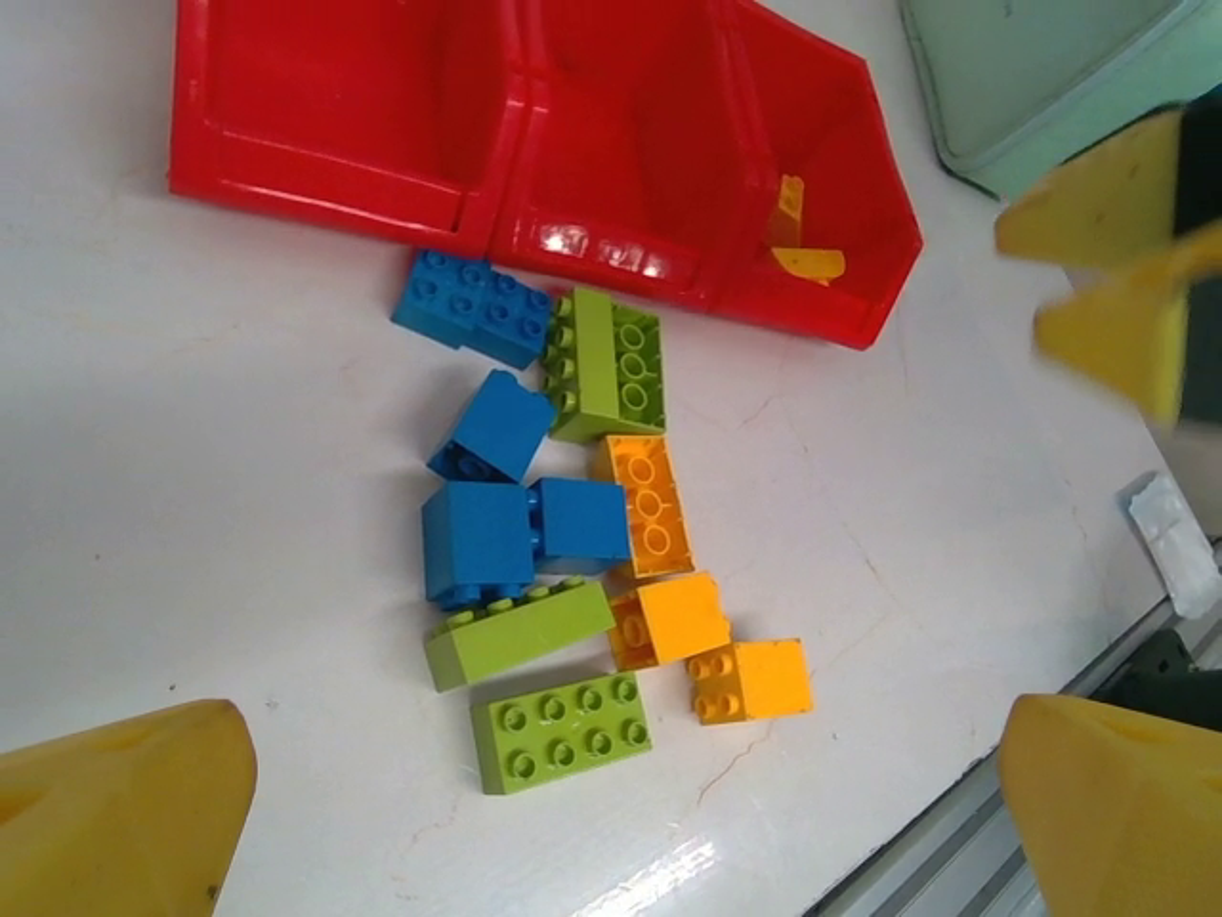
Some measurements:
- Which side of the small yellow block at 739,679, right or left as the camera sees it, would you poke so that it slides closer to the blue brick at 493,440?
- right
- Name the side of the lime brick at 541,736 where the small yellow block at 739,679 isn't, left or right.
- left
